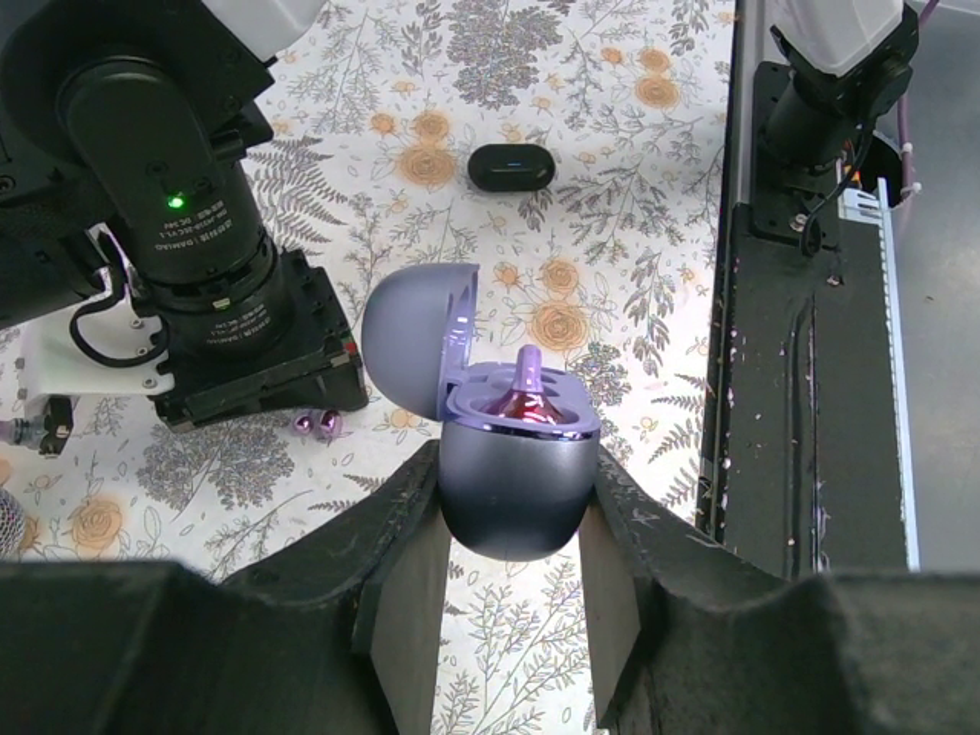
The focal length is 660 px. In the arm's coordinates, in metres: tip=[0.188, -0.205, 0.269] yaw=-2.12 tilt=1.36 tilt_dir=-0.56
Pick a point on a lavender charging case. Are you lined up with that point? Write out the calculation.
Lavender charging case: at (518, 466)
Where the gripper would land if lowered vertically: (514, 457)
Error right in the picture ≈ -0.002 m
Error up in the picture ≈ -0.018 m
Picture right, in the arm's axes = (cos(yaw), sin(yaw)) = (cos(-2.12), sin(-2.12)) = (-0.522, -0.853)
Picture up, in the arm's axes = (-sin(yaw), cos(yaw)) = (0.853, -0.522)
Move = error right * picture right + error up * picture up = -0.002 * (-0.522, -0.853) + (-0.018) * (0.853, -0.522) = (-0.014, 0.011) m
Goal = tip + move = (0.188, -0.205) + (-0.014, 0.011) = (0.174, -0.194) m
Distance to move = sqrt((-0.014)^2 + 0.011^2) = 0.018 m
Lined up (within 0.02 m)? 0.018 < 0.02, so yes
